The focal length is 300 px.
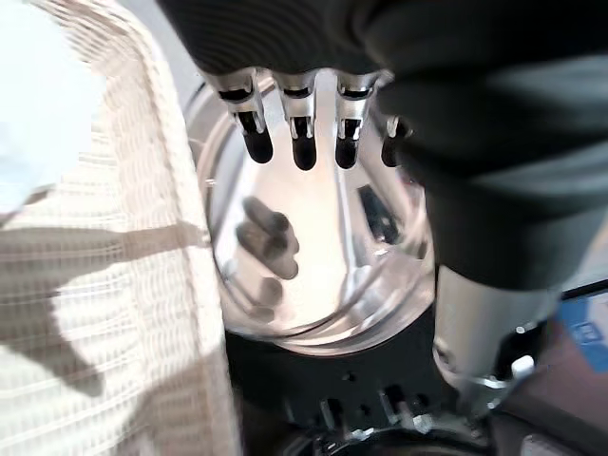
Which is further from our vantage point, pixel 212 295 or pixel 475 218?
pixel 212 295

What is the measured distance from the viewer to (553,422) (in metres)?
0.219

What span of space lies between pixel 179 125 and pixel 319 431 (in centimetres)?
30.1

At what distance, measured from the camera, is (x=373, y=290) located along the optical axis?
275 mm

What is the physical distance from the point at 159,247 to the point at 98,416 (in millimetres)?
123

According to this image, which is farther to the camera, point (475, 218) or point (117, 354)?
point (117, 354)

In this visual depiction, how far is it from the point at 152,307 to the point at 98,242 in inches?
2.56

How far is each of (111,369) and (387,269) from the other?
232 millimetres

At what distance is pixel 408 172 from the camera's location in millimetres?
67

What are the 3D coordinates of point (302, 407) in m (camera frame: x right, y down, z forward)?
(-0.008, 0.156, 0.288)

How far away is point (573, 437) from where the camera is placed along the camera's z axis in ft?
0.682

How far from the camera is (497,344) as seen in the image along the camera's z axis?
0.081m

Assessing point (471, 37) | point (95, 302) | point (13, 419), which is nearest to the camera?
point (471, 37)

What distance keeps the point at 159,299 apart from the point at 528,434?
30.2cm

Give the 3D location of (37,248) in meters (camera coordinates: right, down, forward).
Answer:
(-0.187, 0.002, 0.205)

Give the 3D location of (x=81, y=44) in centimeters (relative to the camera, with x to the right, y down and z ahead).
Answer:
(-18.0, -15.8, 23.3)

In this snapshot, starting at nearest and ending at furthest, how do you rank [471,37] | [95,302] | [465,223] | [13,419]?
[471,37], [465,223], [13,419], [95,302]

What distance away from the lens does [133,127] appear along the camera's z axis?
0.799 ft

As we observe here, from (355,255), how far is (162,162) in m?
0.185

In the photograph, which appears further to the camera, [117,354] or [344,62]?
[117,354]

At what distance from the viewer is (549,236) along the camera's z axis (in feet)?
0.188

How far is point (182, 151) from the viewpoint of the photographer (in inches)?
9.17

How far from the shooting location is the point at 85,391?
20.2 centimetres
